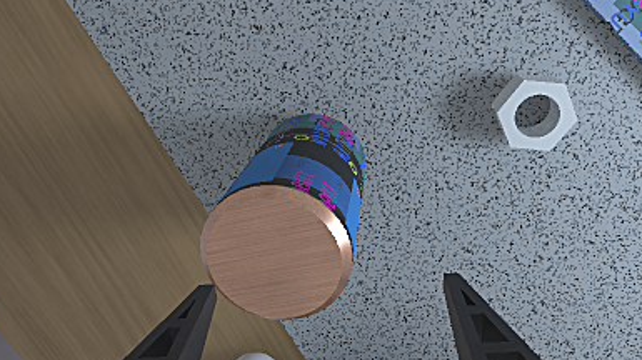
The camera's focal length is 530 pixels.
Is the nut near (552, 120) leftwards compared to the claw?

No

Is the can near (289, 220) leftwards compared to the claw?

Yes

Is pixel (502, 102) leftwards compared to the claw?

No

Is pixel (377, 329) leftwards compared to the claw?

No

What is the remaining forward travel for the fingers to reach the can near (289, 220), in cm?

Around 6.4 centimetres

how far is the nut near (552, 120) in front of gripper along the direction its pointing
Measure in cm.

Around 16.4 centimetres

